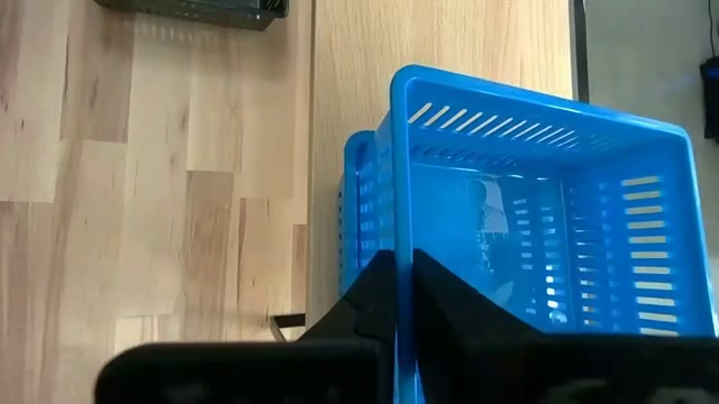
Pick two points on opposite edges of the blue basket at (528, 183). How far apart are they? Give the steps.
Real span ~ 15.9 cm
Edge pixels: (342, 230), (696, 182)
Span in pixels = sqrt((696 - 342)**2 + (230 - 182)**2) = 357 px
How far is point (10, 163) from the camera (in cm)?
26.3
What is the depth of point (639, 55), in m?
1.882
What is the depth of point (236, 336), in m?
0.312
